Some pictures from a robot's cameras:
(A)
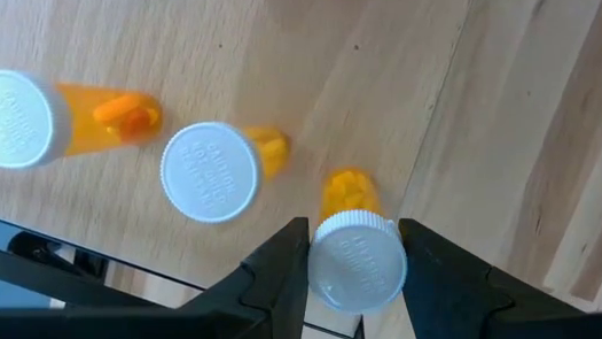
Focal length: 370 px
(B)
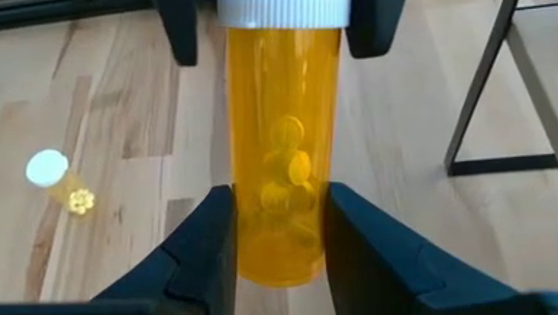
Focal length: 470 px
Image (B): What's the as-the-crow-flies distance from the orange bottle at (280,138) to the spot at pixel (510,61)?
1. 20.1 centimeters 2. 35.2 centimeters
2. 35.2 centimeters
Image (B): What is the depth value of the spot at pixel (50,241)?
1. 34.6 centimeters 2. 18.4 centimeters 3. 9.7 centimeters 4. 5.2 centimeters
1. 34.6 centimeters
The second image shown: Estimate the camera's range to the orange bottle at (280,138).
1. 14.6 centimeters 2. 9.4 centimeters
2. 9.4 centimeters
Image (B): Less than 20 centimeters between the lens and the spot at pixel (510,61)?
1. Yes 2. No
2. No
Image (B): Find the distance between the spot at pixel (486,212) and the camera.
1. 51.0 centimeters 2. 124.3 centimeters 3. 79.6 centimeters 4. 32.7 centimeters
4. 32.7 centimeters
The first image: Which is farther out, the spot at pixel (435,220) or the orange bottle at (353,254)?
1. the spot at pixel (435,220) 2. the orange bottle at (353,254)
1. the spot at pixel (435,220)
